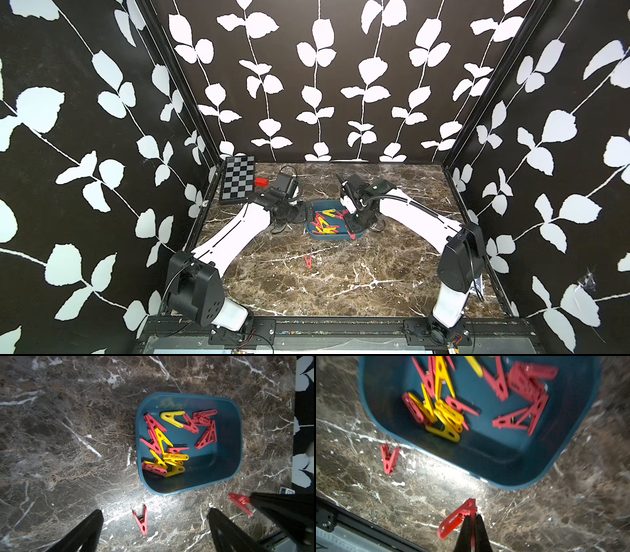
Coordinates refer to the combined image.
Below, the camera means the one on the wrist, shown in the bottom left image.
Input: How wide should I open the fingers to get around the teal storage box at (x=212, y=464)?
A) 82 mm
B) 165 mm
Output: B
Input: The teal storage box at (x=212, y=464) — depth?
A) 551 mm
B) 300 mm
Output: B
